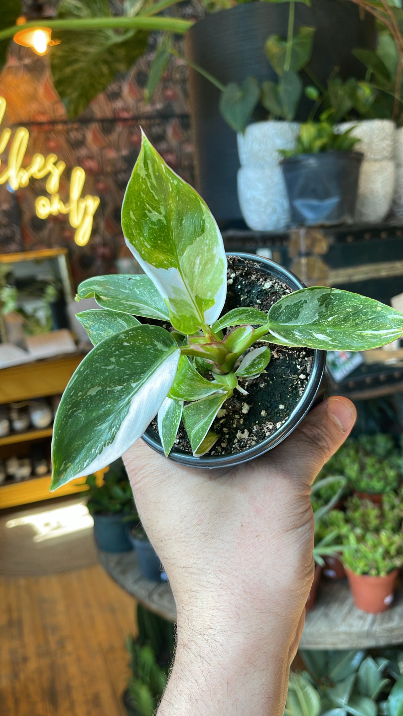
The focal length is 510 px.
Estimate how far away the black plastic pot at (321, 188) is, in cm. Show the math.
Edge pixels: (281, 164), (360, 164)
Physical size ≈ 10.3 cm
Apparent size = 360 − 281 = 79 px
Distance from the camera = focal length × physical size ÷ apparent size = 510 × 10.3 ÷ 79 = 66.5 cm
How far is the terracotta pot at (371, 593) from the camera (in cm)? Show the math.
Edge pixels: (345, 572), (398, 572)
Physical size ≈ 8.9 cm
Apparent size = 398 − 345 = 53 px
Distance from the camera = focal length × physical size ÷ apparent size = 510 × 8.9 ÷ 53 = 85.6 cm
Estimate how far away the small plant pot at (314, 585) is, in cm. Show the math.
Edge pixels: (320, 565), (308, 611)
Physical size ≈ 8.5 cm
Apparent size = √((320 − 308)² + (611 − 565)²) = 48 px
Distance from the camera = focal length × physical size ÷ apparent size = 510 × 8.5 ÷ 48 = 90.3 cm
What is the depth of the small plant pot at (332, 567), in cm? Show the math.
Edge pixels: (334, 557), (334, 579)
Physical size ≈ 4.4 cm
Apparent size = 579 − 557 = 22 px
Distance from the camera = focal length × physical size ÷ apparent size = 510 × 4.4 ÷ 22 = 102.0 cm
